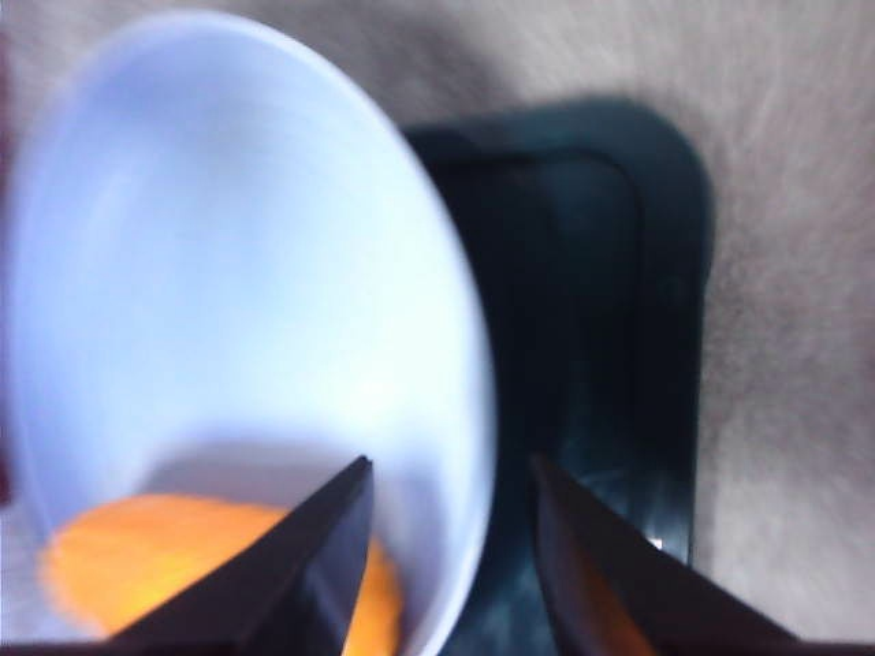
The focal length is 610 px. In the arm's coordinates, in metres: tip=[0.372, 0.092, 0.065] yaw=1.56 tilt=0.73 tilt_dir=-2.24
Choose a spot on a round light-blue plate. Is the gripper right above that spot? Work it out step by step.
Round light-blue plate: pixel (207, 246)
Spot straight below the gripper: (497, 462)
Error right in the image ~ -0.116 m
Error up in the image ~ 0.060 m
Image right, in the arm's axes = (cos(yaw), sin(yaw)) = (cos(1.56), sin(1.56)) = (0.011, 1.000)
Image up, in the arm's axes = (-sin(yaw), cos(yaw)) = (-1.000, 0.011)
Move = error right * image right + error up * image up = -0.116 * (0.011, 1.000) + 0.060 * (-1.000, 0.011) = (-0.061, -0.115) m
Target = tip + move = (0.372, 0.092) + (-0.061, -0.115) = (0.311, -0.023) m
Distance to move = sqrt((-0.061)**2 + (-0.115)**2) = 0.130 m
Lined up (within 0.02 m)? 0.130 >= 0.02, so no
